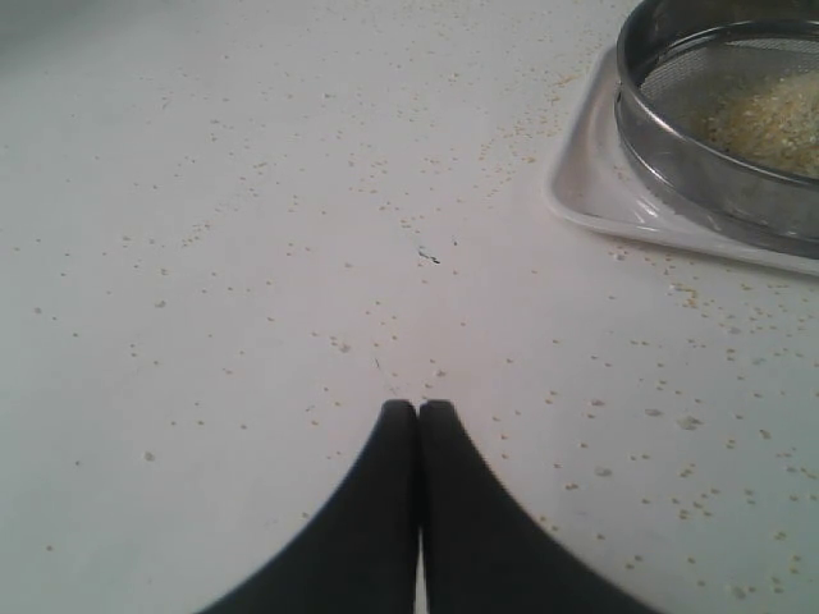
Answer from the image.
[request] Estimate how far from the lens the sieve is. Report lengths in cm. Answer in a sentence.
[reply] Its depth is about 40.1 cm.
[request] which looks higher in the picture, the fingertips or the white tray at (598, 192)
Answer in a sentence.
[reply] In the picture, the white tray at (598, 192) appears higher than the fingertips.
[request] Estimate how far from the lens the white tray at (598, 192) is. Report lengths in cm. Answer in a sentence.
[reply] Its depth is about 34.3 cm.
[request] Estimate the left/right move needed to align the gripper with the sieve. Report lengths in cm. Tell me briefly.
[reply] 17.8 cm right, approximately.
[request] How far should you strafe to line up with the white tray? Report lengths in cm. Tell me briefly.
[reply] Maybe 10.2 cm right.
